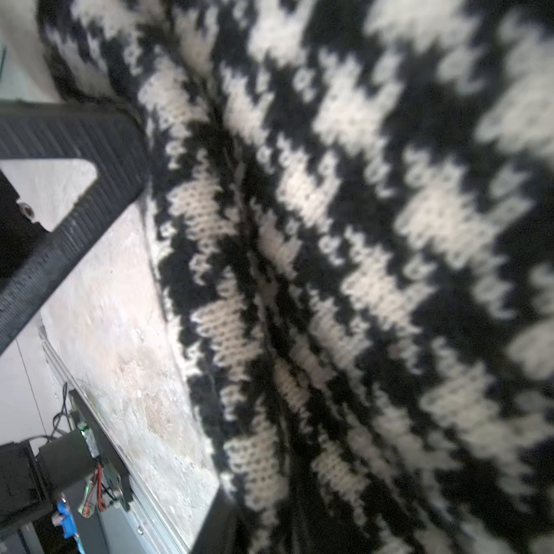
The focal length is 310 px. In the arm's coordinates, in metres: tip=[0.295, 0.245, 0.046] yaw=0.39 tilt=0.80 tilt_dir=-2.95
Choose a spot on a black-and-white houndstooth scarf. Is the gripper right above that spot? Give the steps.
Black-and-white houndstooth scarf: at (434, 210)
Where the gripper would land: (295, 445)
Error right in the picture: about 0.030 m
Error up in the picture: about 0.073 m
Picture right, in the arm's axes = (cos(yaw), sin(yaw)) = (cos(0.39), sin(0.39)) = (0.925, 0.380)
Picture up, in the arm's axes = (-sin(yaw), cos(yaw)) = (-0.380, 0.925)
Move = error right * picture right + error up * picture up = 0.030 * (0.925, 0.380) + 0.073 * (-0.380, 0.925) = (0.000, 0.079) m
New position = tip + move = (0.295, 0.245) + (0.000, 0.079) = (0.295, 0.324) m
Length of the move = sqrt(0.000^2 + 0.079^2) = 0.079 m
Lined up (within 0.02 m)? 0.079 >= 0.02, so no
